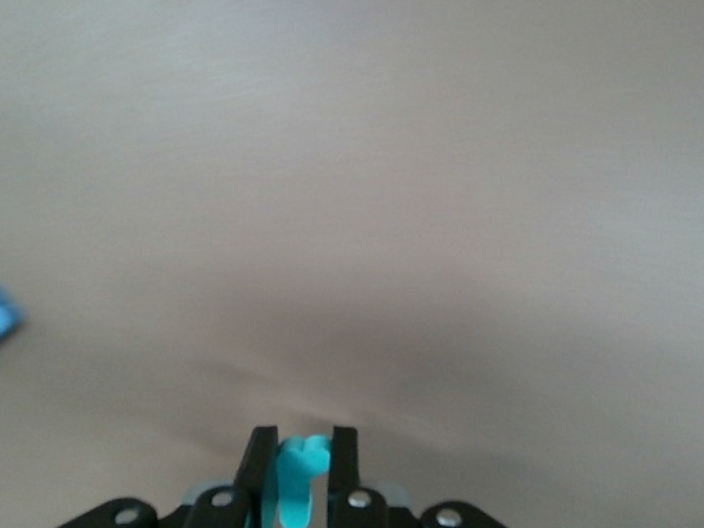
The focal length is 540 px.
### Distance from the spot at <360, 491> to the spot at <168, 115>, in millimeters?
133 mm

### Depth estimate for the spot at <458, 372>, please. I need it in millimeters.
195 mm

### What distance separates the spot at <168, 115> from the camera, in millimeters?
178 mm

### So how far is the spot at <187, 253> from the spot at <540, 132>, in millimeters?
129 mm

### how far away is the spot at <360, 491> from the camera in this shot
I need it in millimeters.
120 mm

### More than 100 mm between the camera and the spot at <187, 253>?
yes

